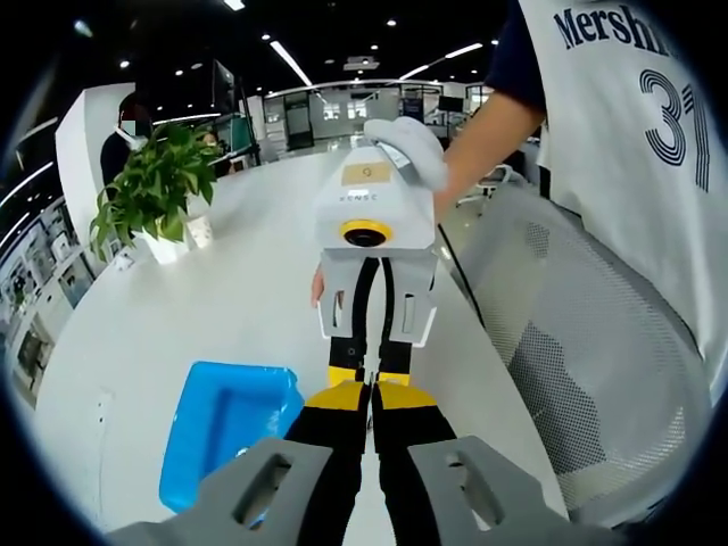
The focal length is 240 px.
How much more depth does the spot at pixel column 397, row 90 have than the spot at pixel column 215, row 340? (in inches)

approx. 165.8 in

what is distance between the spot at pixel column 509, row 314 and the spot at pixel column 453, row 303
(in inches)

approx. 3.1 in

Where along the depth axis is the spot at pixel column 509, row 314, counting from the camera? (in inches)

approx. 10.7 in

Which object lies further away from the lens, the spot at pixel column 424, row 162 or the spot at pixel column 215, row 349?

the spot at pixel column 215, row 349

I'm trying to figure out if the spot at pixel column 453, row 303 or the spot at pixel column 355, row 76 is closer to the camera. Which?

the spot at pixel column 453, row 303

